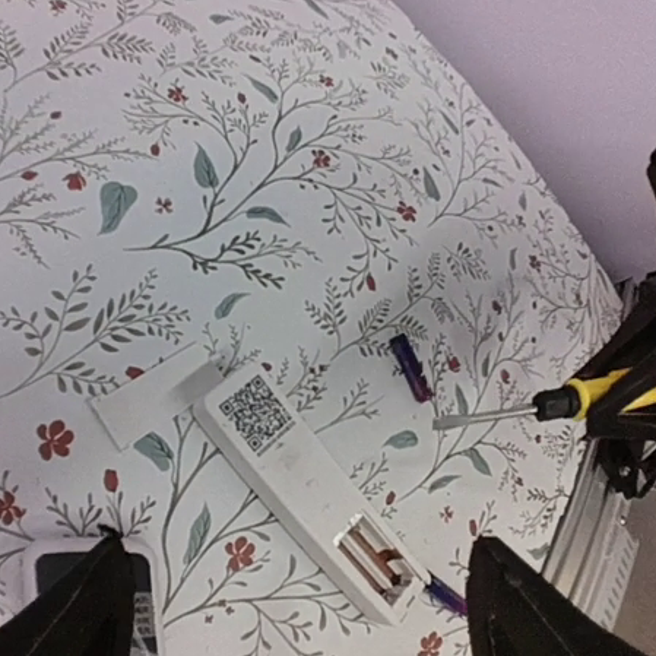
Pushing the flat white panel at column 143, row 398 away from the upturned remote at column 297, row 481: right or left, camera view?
Left

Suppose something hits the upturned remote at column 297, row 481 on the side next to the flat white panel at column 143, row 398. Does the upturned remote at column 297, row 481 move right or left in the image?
Right

